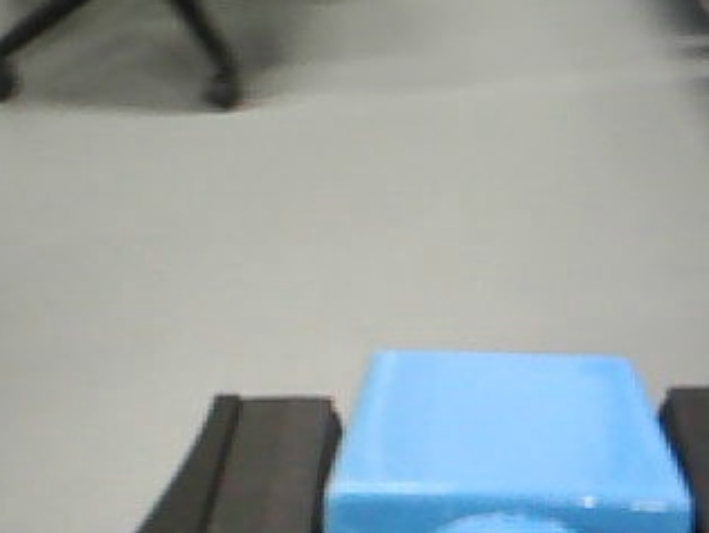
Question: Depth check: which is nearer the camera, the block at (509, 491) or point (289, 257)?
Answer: Pretty sure it's the block at (509, 491).

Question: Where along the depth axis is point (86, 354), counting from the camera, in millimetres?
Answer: About 1548 mm.

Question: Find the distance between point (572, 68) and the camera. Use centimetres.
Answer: That's 191.4 cm.

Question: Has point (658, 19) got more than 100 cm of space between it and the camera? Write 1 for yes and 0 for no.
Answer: 1

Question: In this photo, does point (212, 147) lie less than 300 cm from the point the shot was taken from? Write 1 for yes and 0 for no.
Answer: 1

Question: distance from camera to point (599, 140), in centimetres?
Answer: 177.8 cm, roughly.

